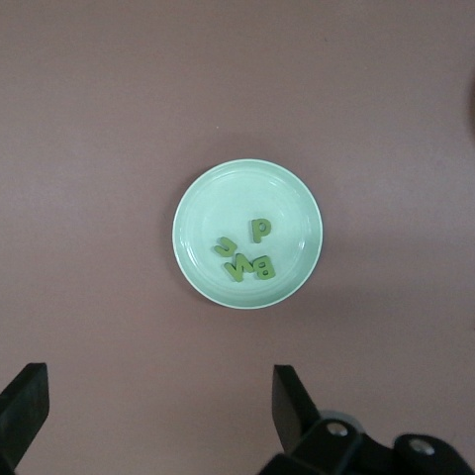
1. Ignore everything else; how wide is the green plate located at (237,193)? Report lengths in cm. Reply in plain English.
In reality, the green plate located at (237,193) is 19.9 centimetres wide.
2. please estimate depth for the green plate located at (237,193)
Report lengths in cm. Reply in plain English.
The green plate located at (237,193) is at a depth of 52.7 centimetres.
